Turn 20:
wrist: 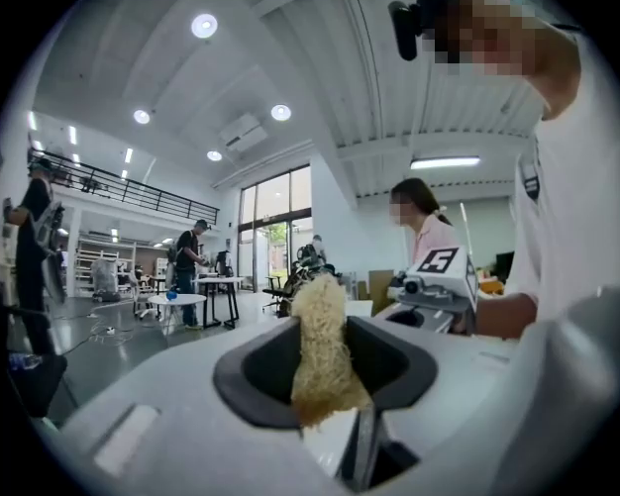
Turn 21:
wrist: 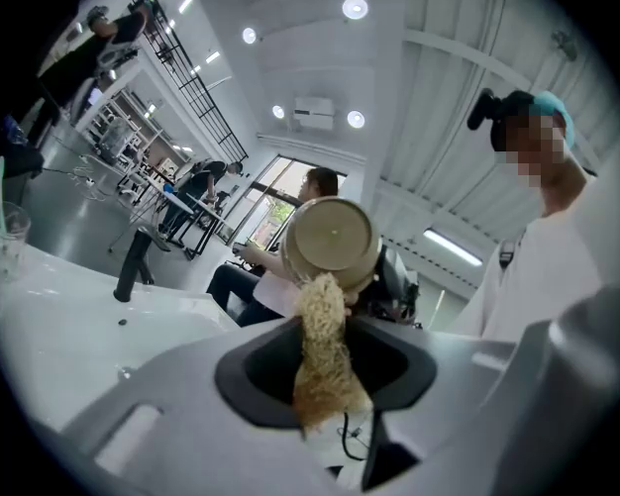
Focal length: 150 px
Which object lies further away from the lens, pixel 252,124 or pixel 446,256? Pixel 252,124
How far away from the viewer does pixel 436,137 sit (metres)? 1.05m
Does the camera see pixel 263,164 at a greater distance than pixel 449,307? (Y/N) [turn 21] Y
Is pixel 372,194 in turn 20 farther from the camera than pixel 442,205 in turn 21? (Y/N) Y
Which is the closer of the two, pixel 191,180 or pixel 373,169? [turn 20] Pixel 373,169
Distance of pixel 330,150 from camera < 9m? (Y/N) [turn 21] Y
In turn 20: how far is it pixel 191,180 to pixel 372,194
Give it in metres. 7.01m
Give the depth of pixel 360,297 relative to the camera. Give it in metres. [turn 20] 3.35m
